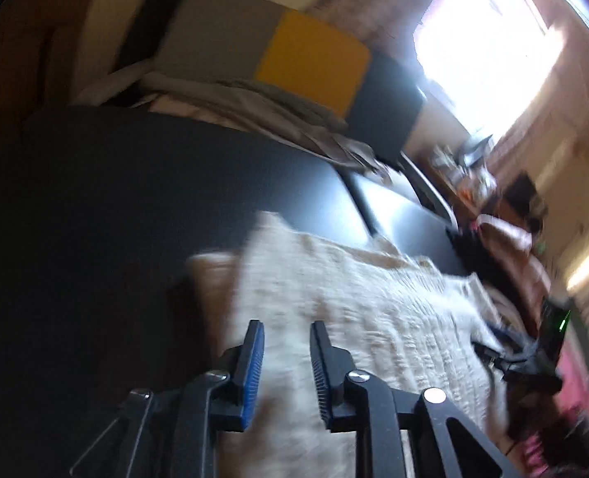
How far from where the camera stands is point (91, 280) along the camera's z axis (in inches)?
4.92

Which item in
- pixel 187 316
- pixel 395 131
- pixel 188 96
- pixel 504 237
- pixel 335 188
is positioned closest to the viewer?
pixel 187 316

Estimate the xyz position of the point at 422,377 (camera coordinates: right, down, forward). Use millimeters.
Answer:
(93, 97, 145)

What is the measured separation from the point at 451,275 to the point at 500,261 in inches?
8.39

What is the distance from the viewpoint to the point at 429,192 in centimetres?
95.3

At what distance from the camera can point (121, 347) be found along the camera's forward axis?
0.358 ft

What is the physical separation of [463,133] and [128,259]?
192.7 cm

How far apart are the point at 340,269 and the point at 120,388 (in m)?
0.17

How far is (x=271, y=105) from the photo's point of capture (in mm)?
686

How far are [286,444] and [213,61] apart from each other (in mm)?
952

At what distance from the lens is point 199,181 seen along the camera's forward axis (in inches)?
9.73

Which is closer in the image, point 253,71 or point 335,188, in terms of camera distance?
point 335,188

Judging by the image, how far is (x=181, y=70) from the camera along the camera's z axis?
65.5 centimetres

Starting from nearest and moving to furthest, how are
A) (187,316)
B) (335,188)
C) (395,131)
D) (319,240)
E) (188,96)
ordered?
(187,316) < (319,240) < (335,188) < (188,96) < (395,131)

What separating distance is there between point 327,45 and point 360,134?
15.59 inches

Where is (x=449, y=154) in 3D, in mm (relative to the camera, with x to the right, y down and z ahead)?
(1013, -568, 1367)

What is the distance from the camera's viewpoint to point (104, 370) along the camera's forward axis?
95 mm

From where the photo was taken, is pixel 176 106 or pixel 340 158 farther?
pixel 340 158

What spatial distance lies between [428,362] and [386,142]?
1.06 metres

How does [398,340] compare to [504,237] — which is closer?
[398,340]

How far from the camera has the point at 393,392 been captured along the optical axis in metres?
0.07

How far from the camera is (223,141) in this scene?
1.096ft

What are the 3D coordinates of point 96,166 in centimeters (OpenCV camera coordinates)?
(-19.9, -7.9, 19.1)
